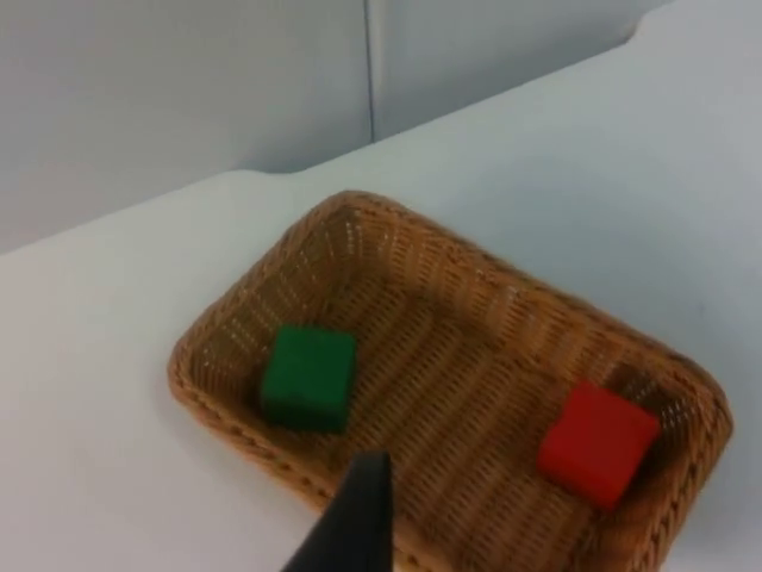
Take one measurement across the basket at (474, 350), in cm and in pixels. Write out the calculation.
True size ≈ 28.9 cm
Endpoints: (228, 292), (676, 534)
Apparent size = √((676 − 228)² + (534 − 292)²) = 509 px
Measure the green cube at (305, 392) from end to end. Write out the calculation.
True size ≈ 6.3 cm
Endpoints: (301, 429), (313, 328)
Apparent size = √((313 − 301)² + (429 − 328)²) = 102 px
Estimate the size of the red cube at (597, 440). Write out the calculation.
True size ≈ 6.3 cm
Endpoints: (569, 490), (622, 399)
Apparent size = √((622 − 569)² + (490 − 399)²) = 105 px
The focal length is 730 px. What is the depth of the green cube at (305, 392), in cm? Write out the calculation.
Distance = focal length × true size / apparent size = 730 × 6.3 / 102 = 45.1 cm
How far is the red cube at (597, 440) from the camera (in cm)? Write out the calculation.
Distance = focal length × true size / apparent size = 730 × 6.3 / 105 = 43.8 cm
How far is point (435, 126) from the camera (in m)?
0.627
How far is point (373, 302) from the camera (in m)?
0.517
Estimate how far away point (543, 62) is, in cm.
69.3
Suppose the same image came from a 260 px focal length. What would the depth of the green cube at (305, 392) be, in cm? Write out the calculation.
Distance = focal length × true size / apparent size = 260 × 6.3 / 102 = 16.1 cm
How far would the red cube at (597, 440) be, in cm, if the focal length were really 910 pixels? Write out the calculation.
Distance = focal length × true size / apparent size = 910 × 6.3 / 105 = 54.6 cm
